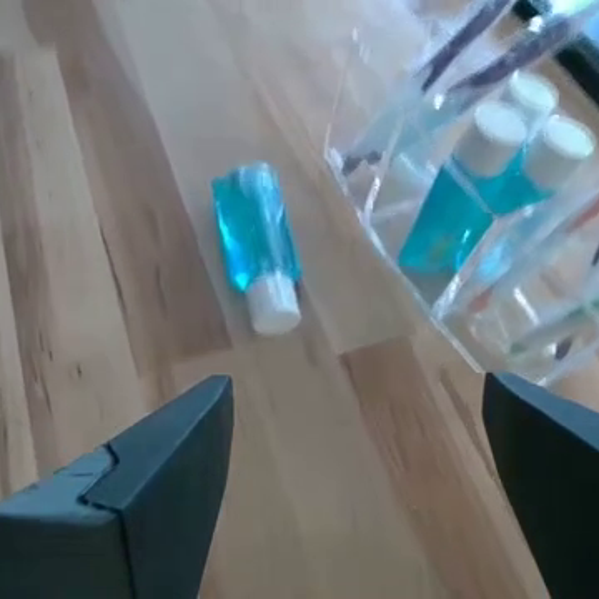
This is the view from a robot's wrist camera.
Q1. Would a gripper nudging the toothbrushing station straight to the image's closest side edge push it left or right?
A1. right

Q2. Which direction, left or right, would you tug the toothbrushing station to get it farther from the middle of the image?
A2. right

